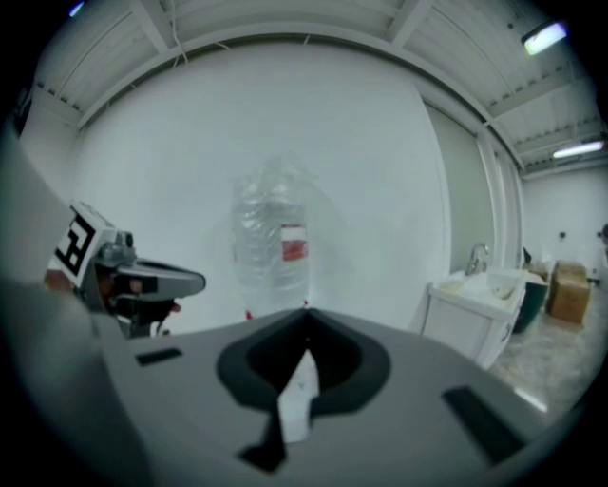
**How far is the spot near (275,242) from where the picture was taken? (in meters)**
Around 0.366 m

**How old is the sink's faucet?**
The photo doesn't show how old the faucet is, so I can't tell.

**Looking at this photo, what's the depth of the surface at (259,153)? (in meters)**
Around 0.594 m

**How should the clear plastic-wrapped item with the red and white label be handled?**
Grip it gently around its sides so the thin plastic doesn't tear.

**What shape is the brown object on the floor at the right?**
Roughly box-shaped

